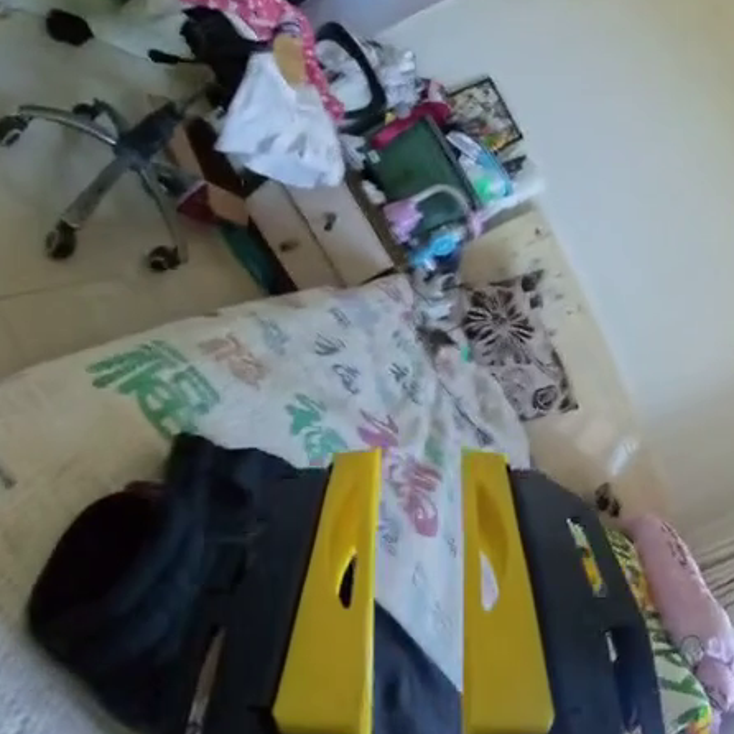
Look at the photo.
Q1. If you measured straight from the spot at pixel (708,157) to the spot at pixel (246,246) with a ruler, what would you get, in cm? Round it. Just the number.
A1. 232

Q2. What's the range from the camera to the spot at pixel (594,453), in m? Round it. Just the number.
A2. 2.22

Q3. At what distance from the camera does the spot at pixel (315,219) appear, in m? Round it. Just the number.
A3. 1.77

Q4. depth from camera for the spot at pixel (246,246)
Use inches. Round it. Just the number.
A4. 73

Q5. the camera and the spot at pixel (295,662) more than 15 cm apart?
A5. no

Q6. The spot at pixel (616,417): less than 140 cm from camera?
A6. no

